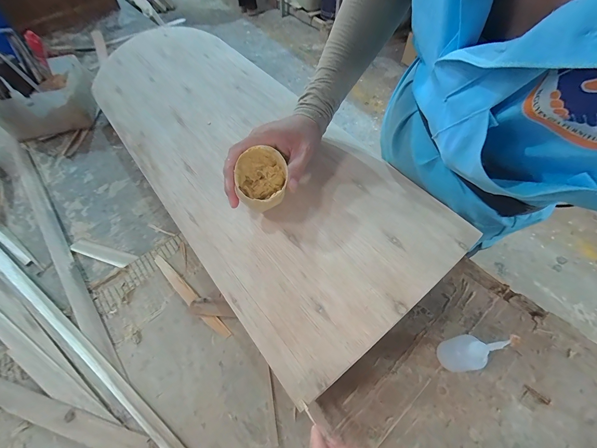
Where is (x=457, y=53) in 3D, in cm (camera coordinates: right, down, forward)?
(11.9, -12.8, 19.8)

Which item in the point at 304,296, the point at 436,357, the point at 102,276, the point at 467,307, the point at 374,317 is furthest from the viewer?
the point at 102,276

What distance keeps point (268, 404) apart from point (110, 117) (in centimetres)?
56.4

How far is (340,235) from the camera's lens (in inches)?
11.55

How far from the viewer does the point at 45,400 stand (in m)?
0.294

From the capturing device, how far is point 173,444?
0.271 metres

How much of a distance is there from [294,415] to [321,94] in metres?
0.371

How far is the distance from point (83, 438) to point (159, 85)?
19.79 inches

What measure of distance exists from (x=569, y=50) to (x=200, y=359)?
39.9cm

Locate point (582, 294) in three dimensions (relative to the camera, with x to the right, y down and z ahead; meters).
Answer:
(1.296, 0.323, 1.210)

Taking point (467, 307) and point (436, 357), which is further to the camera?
point (467, 307)

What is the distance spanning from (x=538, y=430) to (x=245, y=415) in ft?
1.020

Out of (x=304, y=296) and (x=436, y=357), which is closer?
(x=304, y=296)

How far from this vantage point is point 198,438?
10.97 inches

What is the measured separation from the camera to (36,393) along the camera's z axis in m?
0.301

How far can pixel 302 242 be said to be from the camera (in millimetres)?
296

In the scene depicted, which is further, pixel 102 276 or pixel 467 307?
pixel 102 276

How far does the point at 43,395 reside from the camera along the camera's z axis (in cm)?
29.8

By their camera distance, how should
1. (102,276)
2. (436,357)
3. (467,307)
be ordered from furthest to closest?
(102,276), (467,307), (436,357)

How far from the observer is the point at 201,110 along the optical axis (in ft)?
1.378

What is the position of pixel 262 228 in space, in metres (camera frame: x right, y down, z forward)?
(-0.043, 0.005, 0.314)

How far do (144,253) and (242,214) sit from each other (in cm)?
19.2

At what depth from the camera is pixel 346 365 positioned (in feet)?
0.810
